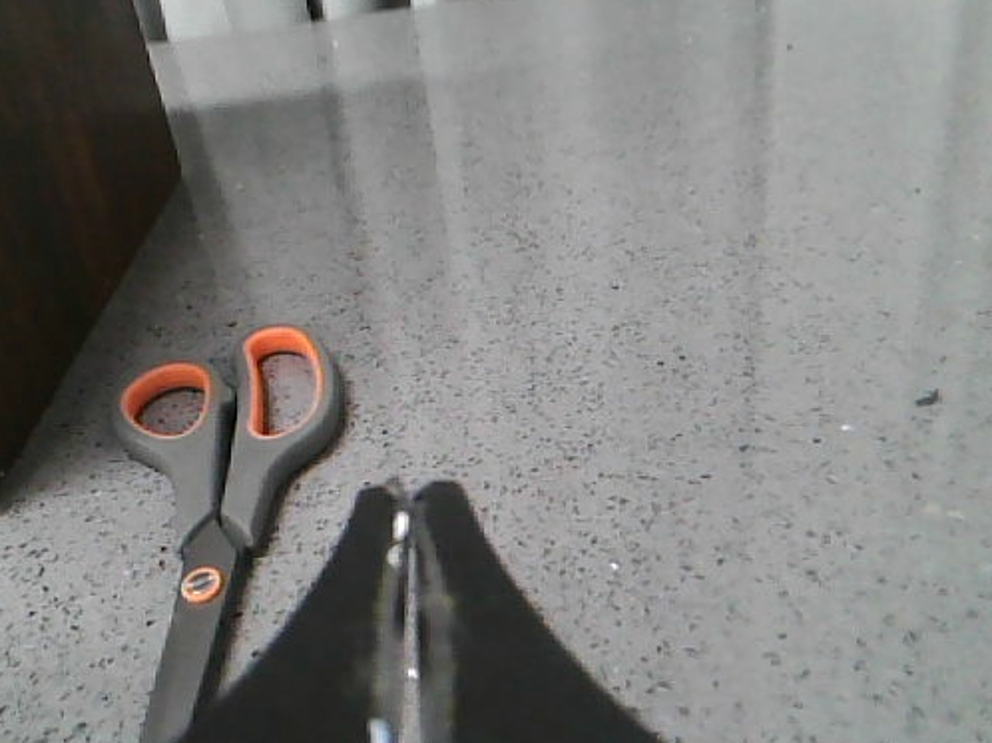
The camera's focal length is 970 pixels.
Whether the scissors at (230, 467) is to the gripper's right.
no
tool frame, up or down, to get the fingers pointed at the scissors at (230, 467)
down
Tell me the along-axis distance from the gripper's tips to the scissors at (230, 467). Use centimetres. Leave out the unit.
16.0
